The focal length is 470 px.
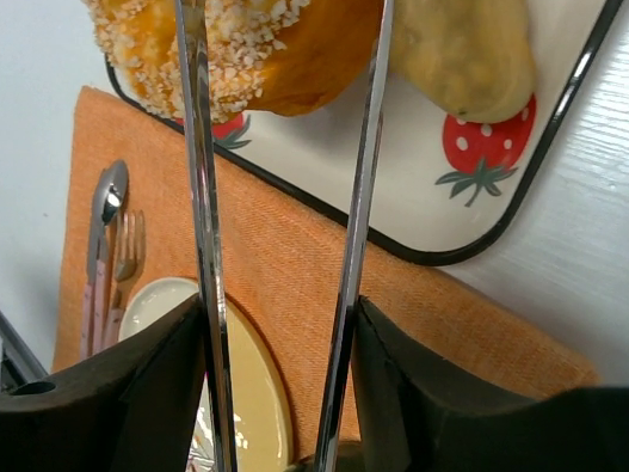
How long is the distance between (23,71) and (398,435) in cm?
62.0

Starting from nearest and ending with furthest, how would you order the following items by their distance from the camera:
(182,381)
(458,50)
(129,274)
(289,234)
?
(182,381), (458,50), (289,234), (129,274)

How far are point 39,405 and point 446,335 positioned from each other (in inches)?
7.37

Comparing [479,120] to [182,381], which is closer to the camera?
[182,381]

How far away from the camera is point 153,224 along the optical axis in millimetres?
387

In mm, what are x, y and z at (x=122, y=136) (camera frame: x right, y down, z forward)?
(-166, -85, 400)

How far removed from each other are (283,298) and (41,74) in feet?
1.361

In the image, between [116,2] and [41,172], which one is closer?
[116,2]

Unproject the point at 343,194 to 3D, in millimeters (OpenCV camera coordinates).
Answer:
(16, -24, 268)

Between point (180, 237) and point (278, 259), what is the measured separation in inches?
4.38

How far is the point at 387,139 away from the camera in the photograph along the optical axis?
0.817 feet

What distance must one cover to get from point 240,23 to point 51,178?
1.474ft

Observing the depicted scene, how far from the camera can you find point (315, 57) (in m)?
0.184

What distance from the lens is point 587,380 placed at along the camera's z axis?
7.17 inches

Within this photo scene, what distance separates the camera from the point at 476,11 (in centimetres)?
17.7

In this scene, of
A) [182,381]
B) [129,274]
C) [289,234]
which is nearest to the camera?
[182,381]

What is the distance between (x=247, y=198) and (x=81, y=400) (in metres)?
0.235

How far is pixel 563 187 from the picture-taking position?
201mm

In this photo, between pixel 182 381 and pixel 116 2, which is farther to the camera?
pixel 116 2

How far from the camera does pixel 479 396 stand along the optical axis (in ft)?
0.239

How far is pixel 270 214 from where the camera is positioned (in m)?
0.283

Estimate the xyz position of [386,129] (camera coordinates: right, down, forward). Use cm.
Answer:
(3.8, -5.6, 24.9)

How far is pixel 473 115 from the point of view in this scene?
0.189 m
